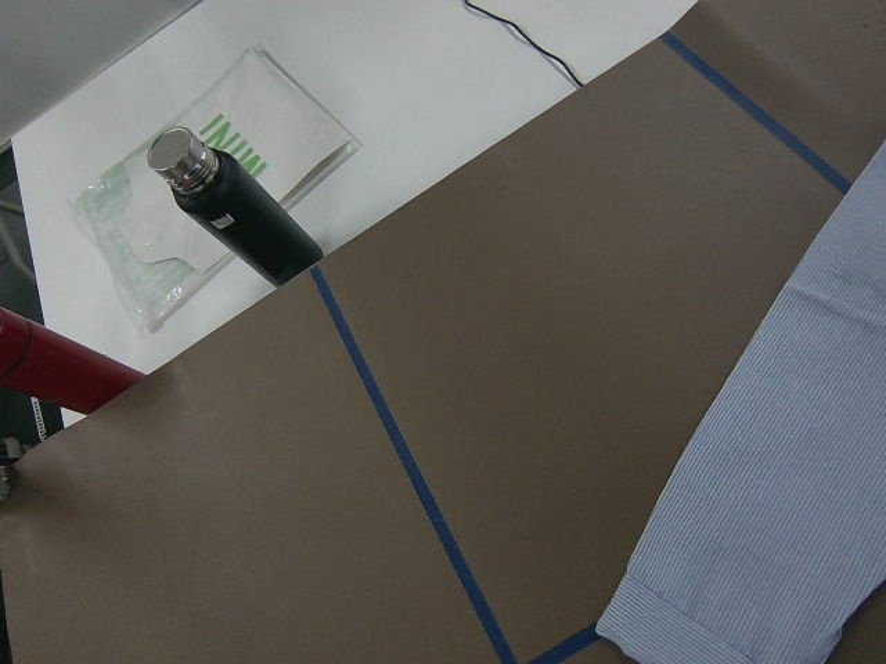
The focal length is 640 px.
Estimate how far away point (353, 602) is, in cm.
48.9
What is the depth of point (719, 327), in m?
0.48
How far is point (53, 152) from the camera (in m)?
1.02
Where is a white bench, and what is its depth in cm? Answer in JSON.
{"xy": [416, 82], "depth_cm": 83.1}
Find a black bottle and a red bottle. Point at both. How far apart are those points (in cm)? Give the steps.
Black bottle: at (237, 213), depth ≈ 61.4 cm
Red bottle: at (49, 368), depth ≈ 59.2 cm
Offset across the image ≈ 22.2 cm
Depth offset = 61.4 - 59.2 = 2.2 cm
Total distance = sqrt(offset across the image^2 + depth offset^2) = sqrt(22.2^2 + 2.2^2) = 22.3 cm
